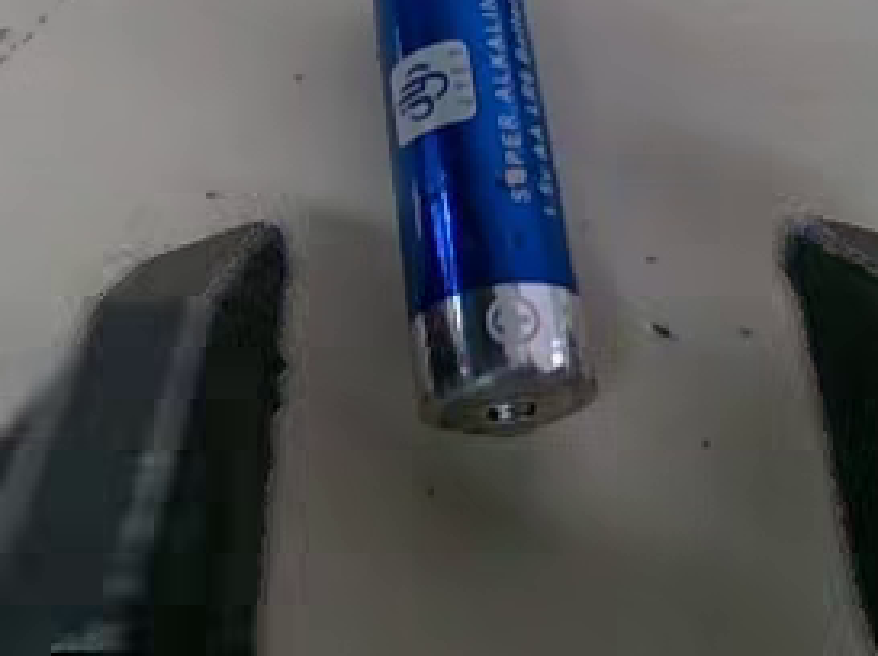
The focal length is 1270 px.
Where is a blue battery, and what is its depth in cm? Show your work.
Pixel: (474, 155)
Edges: (392, 174), (551, 147)
Size in the image = √((551 − 392)² + (174 − 147)²) = 161 px
True size ≈ 1.3 cm
Distance = focal length × true size / size in the image = 1270 × 1.3 / 161 = 10.3 cm
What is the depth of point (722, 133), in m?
0.11
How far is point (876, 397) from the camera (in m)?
0.08
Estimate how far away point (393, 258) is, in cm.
11.0
